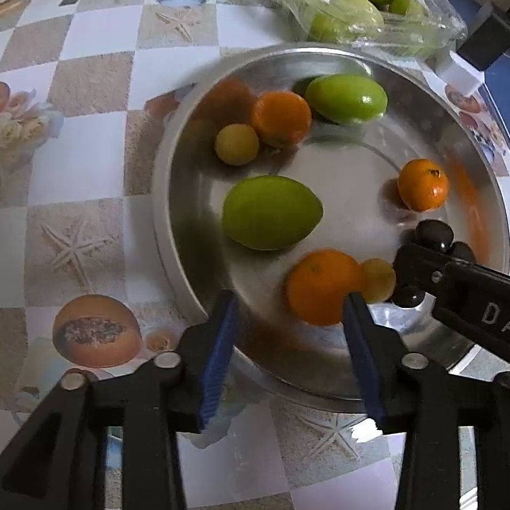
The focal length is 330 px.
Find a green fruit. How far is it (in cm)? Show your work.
Position in the image: (268, 211)
Endpoints: (222, 213), (322, 213)
Size in pixels = 322 - 222 = 100 px
Physical size ~ 5.2 cm
Distance from the camera = focal length * physical size / size in pixels = 330 * 5.2 / 100 = 17.2 cm
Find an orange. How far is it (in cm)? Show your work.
Position in the image: (324, 276)
Endpoints: (299, 317), (346, 254)
Size in pixels = sqrt((346 - 299)**2 + (317 - 254)**2) = 79 px
Physical size ~ 4.0 cm
Distance from the camera = focal length * physical size / size in pixels = 330 * 4.0 / 79 = 16.7 cm
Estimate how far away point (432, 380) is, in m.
0.067
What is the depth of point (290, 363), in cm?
15.3
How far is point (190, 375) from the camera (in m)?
0.073
